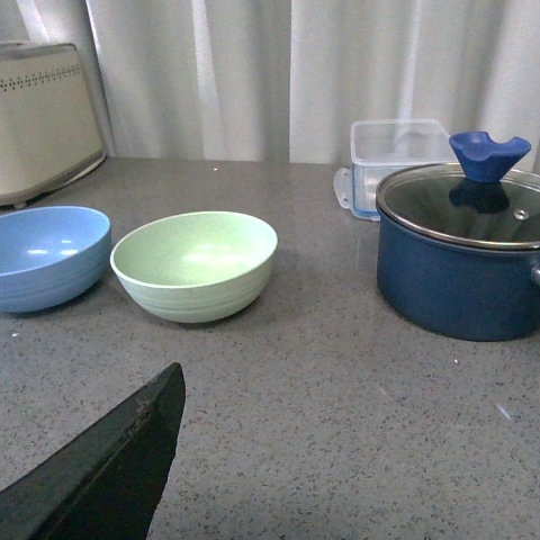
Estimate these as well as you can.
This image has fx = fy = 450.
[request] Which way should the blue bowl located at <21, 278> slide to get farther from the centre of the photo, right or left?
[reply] Left
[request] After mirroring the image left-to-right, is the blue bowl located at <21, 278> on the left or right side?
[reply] Right
